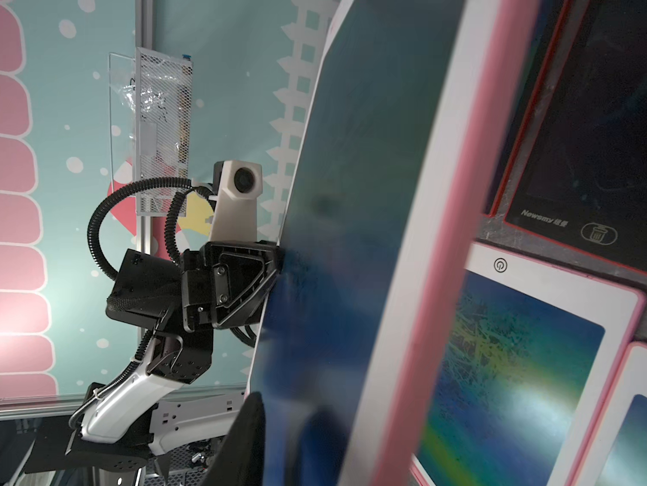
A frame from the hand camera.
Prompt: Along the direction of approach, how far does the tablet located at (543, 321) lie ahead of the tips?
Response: 5.1 in

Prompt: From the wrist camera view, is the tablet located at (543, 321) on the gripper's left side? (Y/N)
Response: N

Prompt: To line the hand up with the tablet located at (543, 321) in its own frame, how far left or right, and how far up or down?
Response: right 8.0 in, then down 2.7 in

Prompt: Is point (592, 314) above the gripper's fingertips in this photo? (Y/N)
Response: Y

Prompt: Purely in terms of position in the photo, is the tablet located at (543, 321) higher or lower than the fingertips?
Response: higher

